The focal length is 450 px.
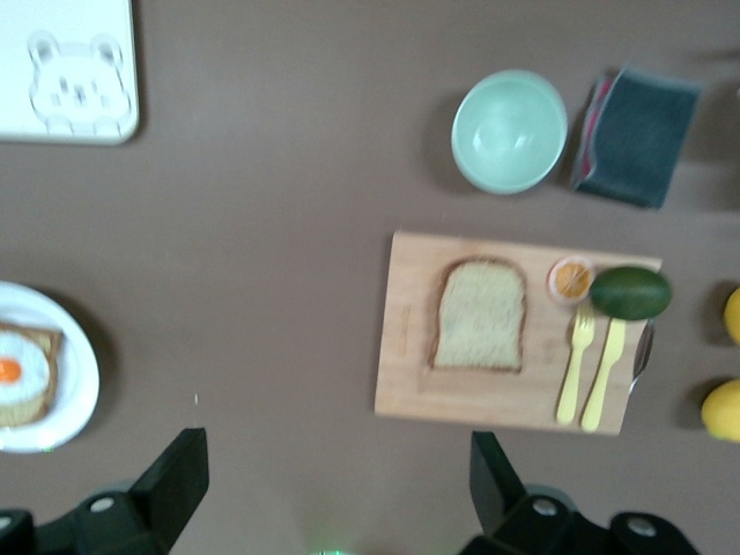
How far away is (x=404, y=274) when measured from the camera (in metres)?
0.550

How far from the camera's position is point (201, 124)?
52.8 centimetres

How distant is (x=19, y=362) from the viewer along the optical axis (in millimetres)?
555

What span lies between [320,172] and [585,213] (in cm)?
32.6

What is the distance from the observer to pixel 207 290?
0.570 metres

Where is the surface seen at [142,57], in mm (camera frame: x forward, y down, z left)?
(513, -257, 267)

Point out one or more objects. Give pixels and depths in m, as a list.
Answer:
- white plate [75, 383]: 0.578 m

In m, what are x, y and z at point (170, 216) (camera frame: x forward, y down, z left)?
(0.551, -0.077, 0.250)

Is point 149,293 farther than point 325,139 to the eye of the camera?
Yes

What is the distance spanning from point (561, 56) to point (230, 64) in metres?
0.381

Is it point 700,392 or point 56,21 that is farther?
point 700,392

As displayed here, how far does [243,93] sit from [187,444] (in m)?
0.479

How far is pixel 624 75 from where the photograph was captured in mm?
499

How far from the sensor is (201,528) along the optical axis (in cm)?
64.4

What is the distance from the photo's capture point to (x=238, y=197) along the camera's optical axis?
545 mm

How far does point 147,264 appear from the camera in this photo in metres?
0.564

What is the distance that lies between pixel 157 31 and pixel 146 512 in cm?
55.6
